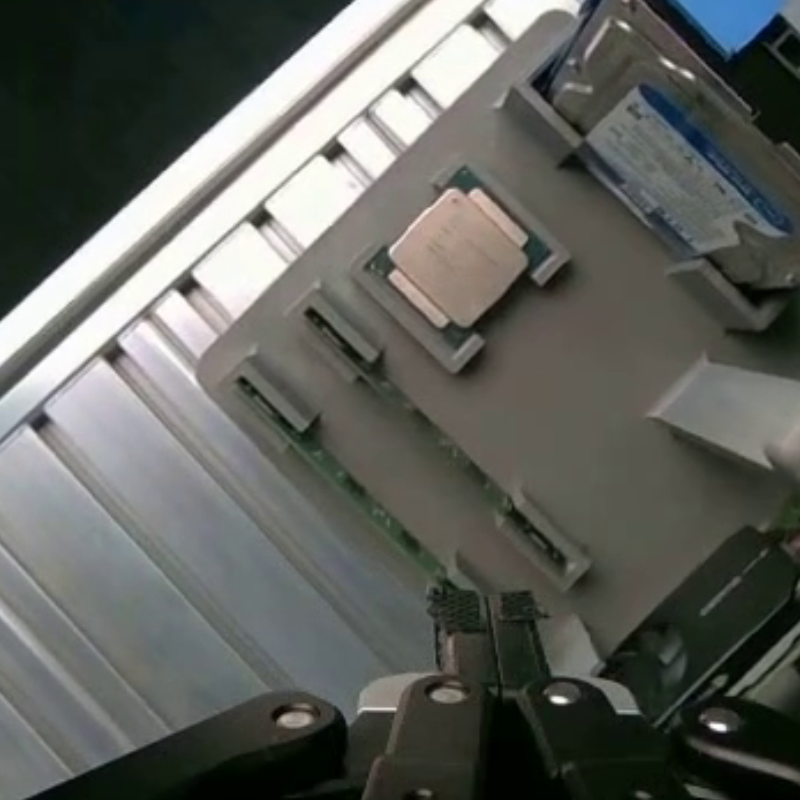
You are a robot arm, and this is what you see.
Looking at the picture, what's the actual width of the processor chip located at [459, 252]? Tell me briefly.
Just about 4.4cm.

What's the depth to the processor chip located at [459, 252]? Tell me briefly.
34.5cm, roughly.

